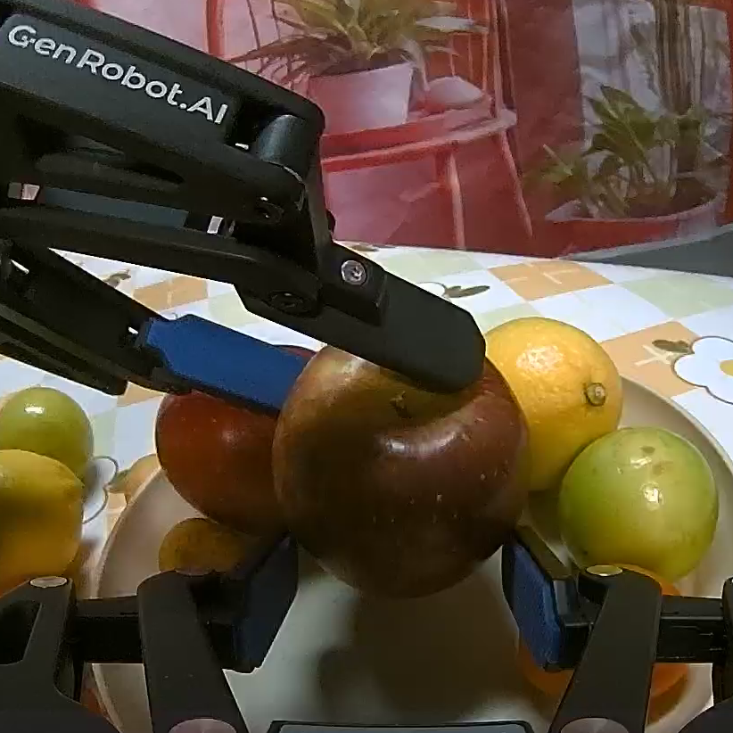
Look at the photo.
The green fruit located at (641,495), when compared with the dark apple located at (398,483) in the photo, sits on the right.
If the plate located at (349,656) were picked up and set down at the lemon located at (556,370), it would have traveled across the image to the right.
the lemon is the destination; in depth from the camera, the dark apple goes farther
